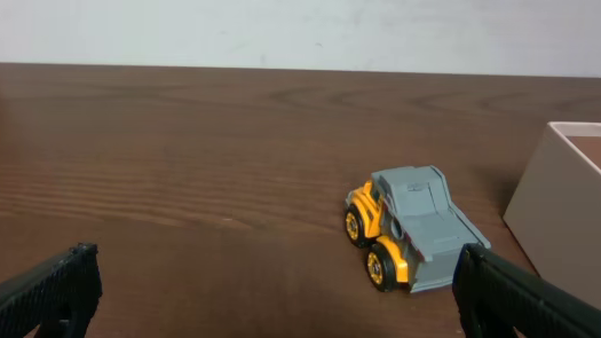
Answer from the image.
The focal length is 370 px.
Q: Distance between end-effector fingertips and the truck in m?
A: 0.181m
